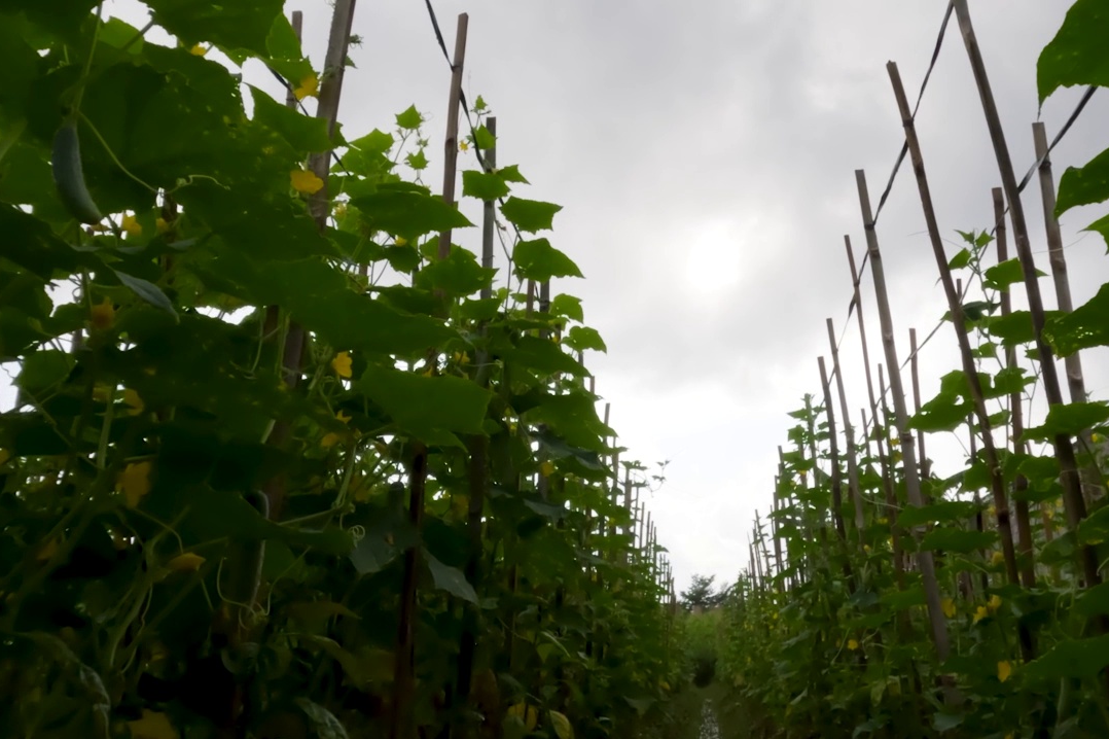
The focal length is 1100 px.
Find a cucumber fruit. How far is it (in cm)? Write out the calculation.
Pixel: (72, 174)
Opposite edges: (61, 125), (83, 223)
Apparent size = sqrt((83 - 61)^2 + (223 - 125)^2) = 100 px
Actual size: about 12.1 cm
Depth = focal length * actual size / apparent size = 1100 * 12.1 / 100 = 133.1 cm
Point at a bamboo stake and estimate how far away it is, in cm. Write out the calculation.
Pixel: (958, 331)
Opposite edges: (891, 62), (1017, 581)
Apparent size = sqrt((1017 - 891)^2 + (581 - 62)^2) = 534 px
Actual size: about 154.8 cm
Depth = focal length * actual size / apparent size = 1100 * 154.8 / 534 = 318.9 cm
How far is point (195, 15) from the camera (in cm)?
157.0
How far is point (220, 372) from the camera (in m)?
1.584
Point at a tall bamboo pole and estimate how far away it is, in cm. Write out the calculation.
Pixel: (907, 444)
Opposite edges: (860, 170), (952, 700)
Apparent size = sqrt((952 - 860)^2 + (700 - 170)^2) = 538 px
Actual size: about 193.2 cm
Depth = focal length * actual size / apparent size = 1100 * 193.2 / 538 = 395.0 cm
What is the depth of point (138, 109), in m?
1.510
